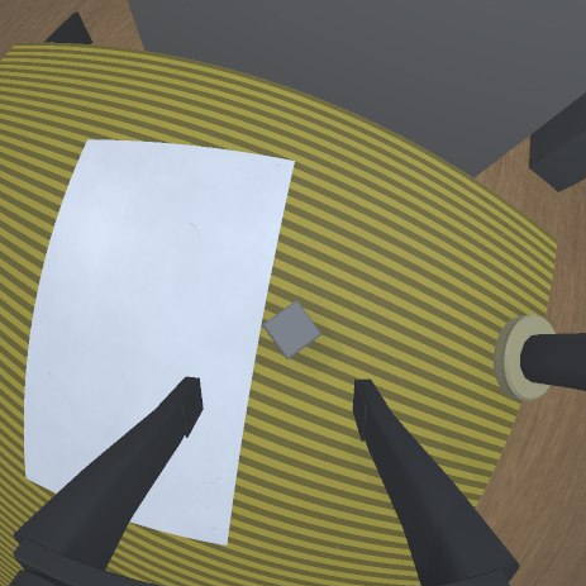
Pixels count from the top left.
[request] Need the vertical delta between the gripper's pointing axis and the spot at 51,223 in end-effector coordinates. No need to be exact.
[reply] 10 cm up
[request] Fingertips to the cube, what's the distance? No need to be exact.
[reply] around 10 cm
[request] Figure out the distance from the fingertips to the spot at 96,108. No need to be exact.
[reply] around 36 cm
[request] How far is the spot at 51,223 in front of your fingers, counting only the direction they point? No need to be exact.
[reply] around 14 cm
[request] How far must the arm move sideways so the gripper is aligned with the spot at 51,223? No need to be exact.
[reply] 24 cm to the left
